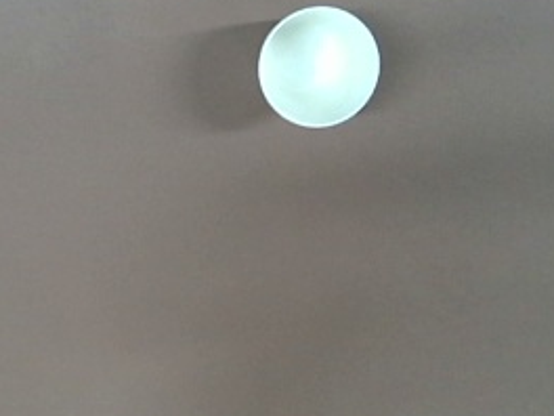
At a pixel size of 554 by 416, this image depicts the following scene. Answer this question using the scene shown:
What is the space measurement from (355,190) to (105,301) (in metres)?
0.214

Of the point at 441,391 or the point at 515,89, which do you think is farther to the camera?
the point at 441,391

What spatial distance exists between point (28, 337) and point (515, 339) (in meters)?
0.392

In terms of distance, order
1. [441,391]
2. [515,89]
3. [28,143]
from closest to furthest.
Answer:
[28,143]
[515,89]
[441,391]

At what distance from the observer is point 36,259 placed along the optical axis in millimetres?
622

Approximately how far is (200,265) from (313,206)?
0.326 ft

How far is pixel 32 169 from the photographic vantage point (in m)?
0.602

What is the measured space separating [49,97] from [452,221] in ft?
1.064

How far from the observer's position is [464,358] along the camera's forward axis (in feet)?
2.266

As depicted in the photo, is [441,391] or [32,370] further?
[441,391]

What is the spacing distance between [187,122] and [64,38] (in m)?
0.111

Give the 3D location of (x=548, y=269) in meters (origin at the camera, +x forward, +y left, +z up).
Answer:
(0.679, -0.210, -0.048)

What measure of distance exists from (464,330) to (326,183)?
16.8 centimetres

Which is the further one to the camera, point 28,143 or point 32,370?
point 32,370

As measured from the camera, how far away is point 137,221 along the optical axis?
625 millimetres

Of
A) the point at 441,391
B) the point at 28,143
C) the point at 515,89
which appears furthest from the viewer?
the point at 441,391

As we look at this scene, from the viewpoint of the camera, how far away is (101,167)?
23.99 inches

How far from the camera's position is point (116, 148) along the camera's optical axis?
60.7 cm

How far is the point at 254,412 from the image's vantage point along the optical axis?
68.1 centimetres

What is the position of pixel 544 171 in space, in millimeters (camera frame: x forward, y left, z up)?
(657, -201, 29)

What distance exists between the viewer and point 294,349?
670 millimetres

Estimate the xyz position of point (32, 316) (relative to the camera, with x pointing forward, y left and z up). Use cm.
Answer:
(63.4, 19.6, -8.7)

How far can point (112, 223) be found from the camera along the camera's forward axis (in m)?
0.623
